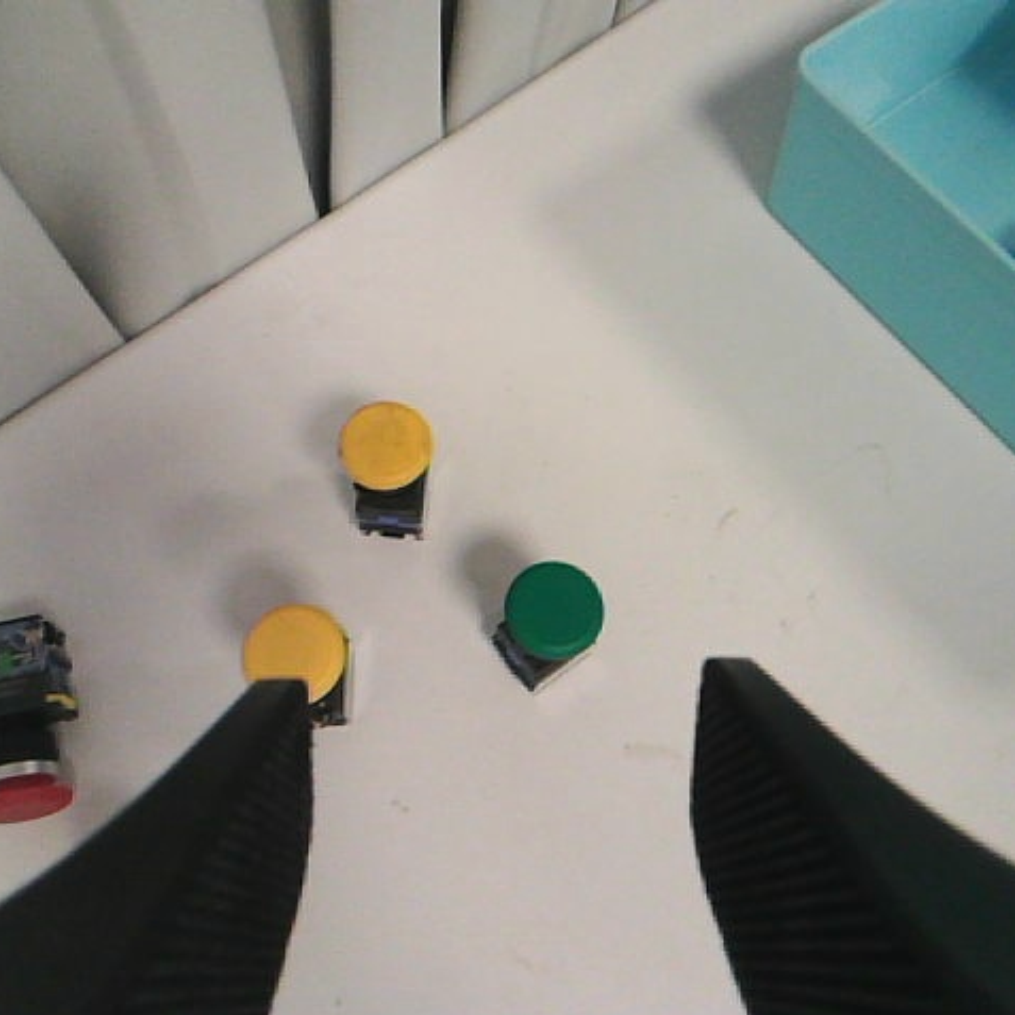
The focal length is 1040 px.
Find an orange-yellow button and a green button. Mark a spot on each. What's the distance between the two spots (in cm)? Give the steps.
Orange-yellow button: pixel (386, 437), depth: about 42.3 cm
Green button: pixel (556, 611), depth: about 39.9 cm
Difference across the image: about 9.6 cm
Depth difference = 42.3 - 39.9 = 2.4 cm
Distance = sqrt(difference across the image^2 + depth difference^2) = sqrt(9.6^2 + 2.4^2) = 9.9 cm
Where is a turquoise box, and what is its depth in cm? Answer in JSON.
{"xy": [956, 126], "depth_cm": 57.8}
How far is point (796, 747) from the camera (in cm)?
9.6
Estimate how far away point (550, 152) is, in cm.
56.9
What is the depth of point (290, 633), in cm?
39.3
